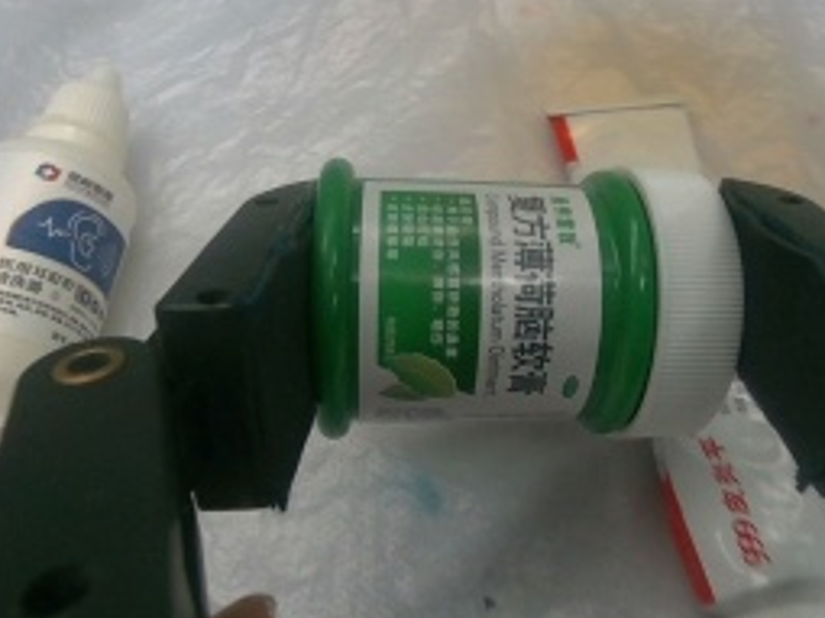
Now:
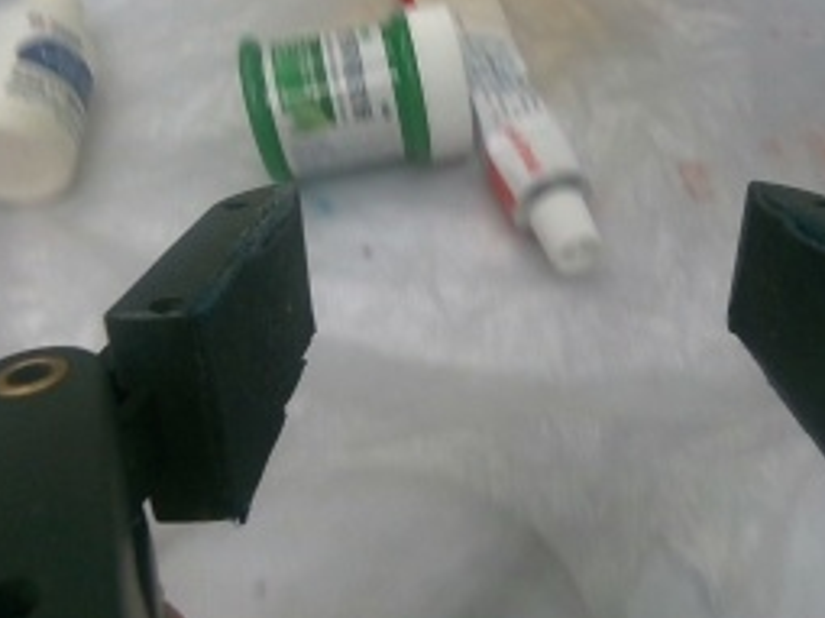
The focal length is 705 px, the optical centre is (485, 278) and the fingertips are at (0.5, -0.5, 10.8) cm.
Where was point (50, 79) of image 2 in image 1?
[53, 274]
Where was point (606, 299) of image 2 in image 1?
out of view
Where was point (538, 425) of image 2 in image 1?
out of view
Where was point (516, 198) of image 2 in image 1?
[715, 596]
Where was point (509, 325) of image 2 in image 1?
out of view
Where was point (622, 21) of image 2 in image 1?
out of view
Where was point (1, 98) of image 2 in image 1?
out of view
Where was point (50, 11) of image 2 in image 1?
[71, 150]
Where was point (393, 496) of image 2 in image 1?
out of view
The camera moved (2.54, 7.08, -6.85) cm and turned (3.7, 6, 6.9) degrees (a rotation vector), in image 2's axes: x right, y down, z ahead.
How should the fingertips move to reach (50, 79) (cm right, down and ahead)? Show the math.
In image 1: (53, 274)
Lens distortion: small
With the camera's turn undone = (53, 274) rotated by (-3.7, -6, -6.9) degrees = (-52, 382)
Shift in y = 382 - 79 = 303 px
Pixels from centre = 382 - 278 = 104 px
Depth = (focal length * move down - pixels from centre * move ahead) / shift = (705 * 7.08 - 104 * (-6.85)) / 303 = (4991.4 - (-712.4)) / 303 = 5703.8 / 303 = 18.8 cm
Right of the camera = (x - centre x) * depth / focal length = (50 - 485) * 18.8 / 705 = -11.6 cm
Down from the camera = (y - centre y) * depth / focal length = (79 - 278) * 18.8 / 705 = -5.3 cm
From the fingertips = (right, down, depth) - fingertips = (-11.6, -5.3, 18.8) - (0.5, -0.5, 10.8) = (-12.1, -4.8, 8.0) cm
Between the fingers? no
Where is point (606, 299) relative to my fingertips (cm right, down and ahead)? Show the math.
In image 1: out of view, so can't triangulate
Depth by eye ~ 17.8 cm
Right of the camera = (x - centre x) * depth / focal length = (606 - 485) * 17.8 / 705 = 3.1 cm
Down from the camera = (y - centre y) * depth / focal length = (299 - 278) * 17.8 / 705 = 0.5 cm
From the fingertips = (right, down, depth) - fingertips = (3.1, 0.5, 17.8) - (0.5, -0.5, 10.8) = (2.6, 1.0, 7.0) cm
Between the fingers? no
